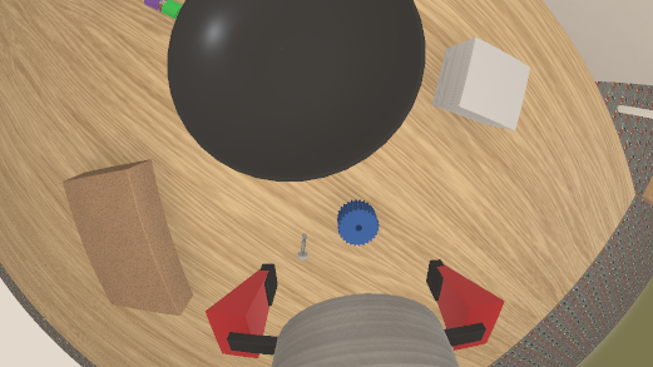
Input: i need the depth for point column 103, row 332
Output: approx. 31 centimetres
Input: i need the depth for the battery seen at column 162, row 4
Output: approx. 17 centimetres
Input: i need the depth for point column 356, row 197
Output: approx. 23 centimetres
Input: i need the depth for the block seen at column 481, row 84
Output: approx. 15 centimetres
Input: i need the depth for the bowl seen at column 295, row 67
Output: approx. 19 centimetres
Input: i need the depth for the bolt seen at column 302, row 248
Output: approx. 24 centimetres
